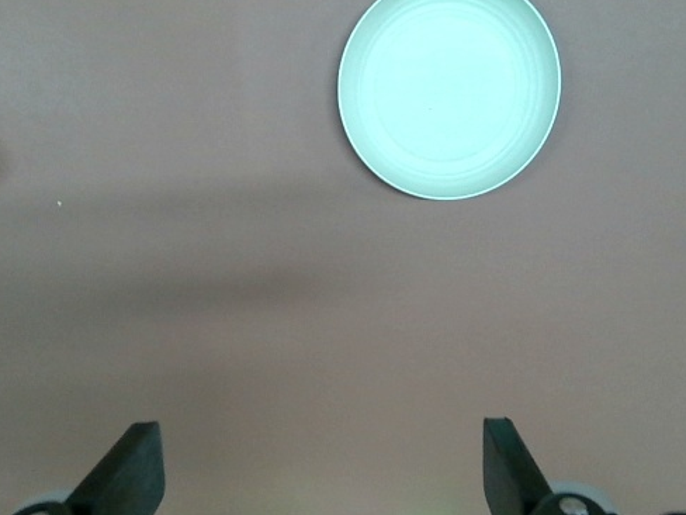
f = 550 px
- the green plate at pixel (449, 83) distance from the spot at pixel (0, 169): 48.9cm.
- dist the spot at pixel (328, 58) to the spot at pixel (501, 132): 19.7cm.
- lens-to-green plate at pixel (449, 83) distance: 55.2cm.
- the spot at pixel (380, 358) / the spot at pixel (86, 325) distance: 34.1cm.
- camera range to the spot at pixel (241, 251): 60.9cm.
- camera range gap the spot at pixel (380, 358) over the spot at pixel (328, 58): 9.1cm.
- closer one (the spot at pixel (532, 148), the spot at pixel (86, 325)): The spot at pixel (532, 148).
